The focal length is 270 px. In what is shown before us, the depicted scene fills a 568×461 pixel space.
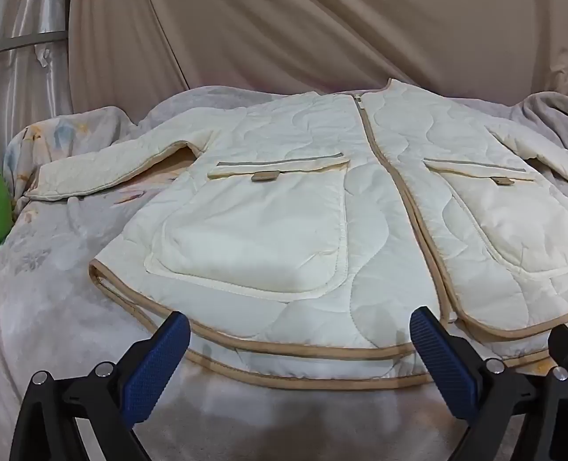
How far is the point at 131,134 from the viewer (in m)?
0.532

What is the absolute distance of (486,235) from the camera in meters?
0.140

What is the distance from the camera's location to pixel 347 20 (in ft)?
1.437

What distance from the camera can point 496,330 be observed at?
91 mm

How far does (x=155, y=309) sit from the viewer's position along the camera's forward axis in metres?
0.140

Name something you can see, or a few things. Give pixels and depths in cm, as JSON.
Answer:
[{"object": "cream quilted jacket", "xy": [299, 210], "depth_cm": 18.0}]

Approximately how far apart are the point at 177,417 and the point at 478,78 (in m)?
0.784

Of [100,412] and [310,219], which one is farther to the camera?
[310,219]

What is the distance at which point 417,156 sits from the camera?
0.258m

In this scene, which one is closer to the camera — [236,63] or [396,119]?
[396,119]

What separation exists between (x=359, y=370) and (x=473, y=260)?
9.0 centimetres

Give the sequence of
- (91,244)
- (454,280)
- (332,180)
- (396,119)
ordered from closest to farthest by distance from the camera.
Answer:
(454,280) → (332,180) → (91,244) → (396,119)

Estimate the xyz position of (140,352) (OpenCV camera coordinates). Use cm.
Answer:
(-4.9, 4.1, 7.6)

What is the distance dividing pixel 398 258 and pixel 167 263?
140 mm

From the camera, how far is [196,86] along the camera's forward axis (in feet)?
1.951

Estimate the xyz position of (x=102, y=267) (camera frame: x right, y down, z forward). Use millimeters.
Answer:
(-129, 26, 160)

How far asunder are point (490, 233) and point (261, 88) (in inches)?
23.46

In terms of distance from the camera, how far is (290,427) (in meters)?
0.096
